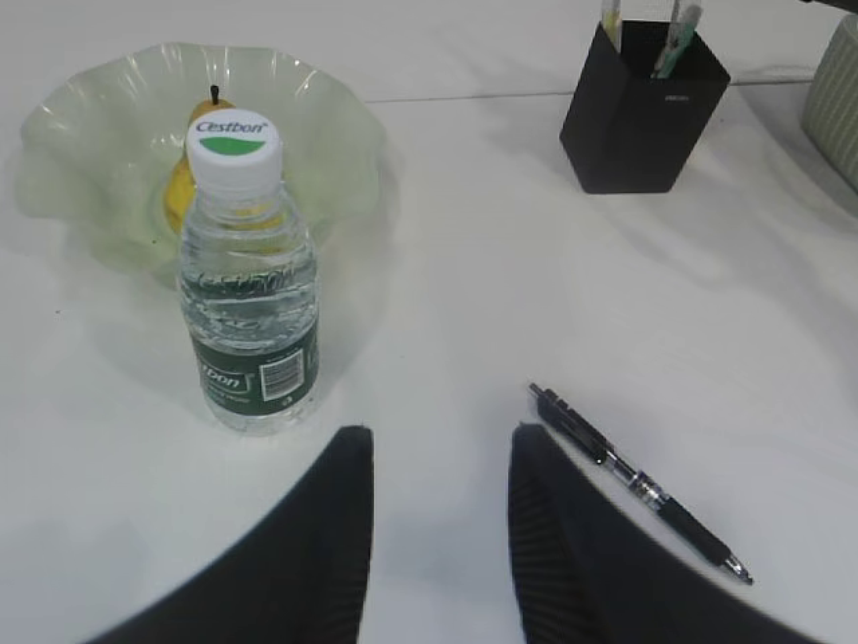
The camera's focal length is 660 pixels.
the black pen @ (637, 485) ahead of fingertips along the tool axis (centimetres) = 19.5
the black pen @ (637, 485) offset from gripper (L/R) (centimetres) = 10.7 right
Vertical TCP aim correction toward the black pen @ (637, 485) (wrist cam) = down
